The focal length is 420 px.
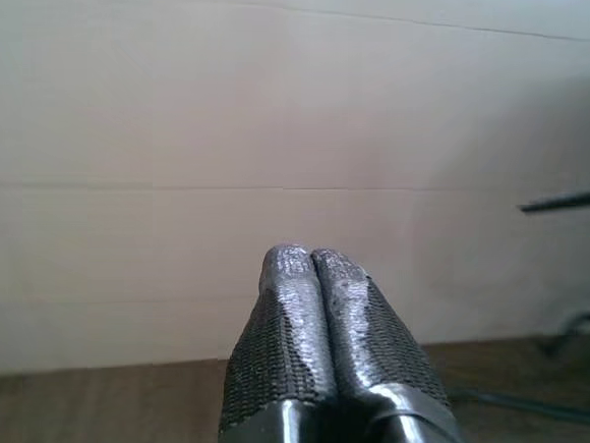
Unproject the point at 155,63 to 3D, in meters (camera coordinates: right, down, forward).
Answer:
(-0.147, -0.166, 0.431)

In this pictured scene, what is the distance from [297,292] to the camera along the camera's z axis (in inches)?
2.73

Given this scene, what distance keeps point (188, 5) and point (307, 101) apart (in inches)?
6.58

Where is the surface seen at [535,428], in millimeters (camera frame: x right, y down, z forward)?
(484, 415, 835)

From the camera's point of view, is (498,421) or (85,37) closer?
(85,37)

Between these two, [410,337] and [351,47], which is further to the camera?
[351,47]

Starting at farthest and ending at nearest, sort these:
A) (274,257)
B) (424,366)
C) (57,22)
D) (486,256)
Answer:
(486,256) → (57,22) → (274,257) → (424,366)

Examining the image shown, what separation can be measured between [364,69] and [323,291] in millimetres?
463

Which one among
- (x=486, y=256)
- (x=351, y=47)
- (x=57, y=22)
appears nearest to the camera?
(x=57, y=22)

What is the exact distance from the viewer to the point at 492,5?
0.474 metres

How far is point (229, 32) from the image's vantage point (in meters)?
0.426

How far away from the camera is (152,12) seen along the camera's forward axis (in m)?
0.398

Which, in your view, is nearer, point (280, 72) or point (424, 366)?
point (424, 366)

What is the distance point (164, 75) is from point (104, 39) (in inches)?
2.59

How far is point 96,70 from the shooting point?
0.423 metres

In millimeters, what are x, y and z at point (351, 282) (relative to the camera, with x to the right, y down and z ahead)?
(10, 11, 72)

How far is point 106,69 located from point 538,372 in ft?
3.327

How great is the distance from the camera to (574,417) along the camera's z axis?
0.775m

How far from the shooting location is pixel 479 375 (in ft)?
2.924

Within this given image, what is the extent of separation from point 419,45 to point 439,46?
0.027 metres

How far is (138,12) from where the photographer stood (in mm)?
395

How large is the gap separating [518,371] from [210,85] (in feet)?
2.901

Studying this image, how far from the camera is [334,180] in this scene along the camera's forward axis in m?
0.590
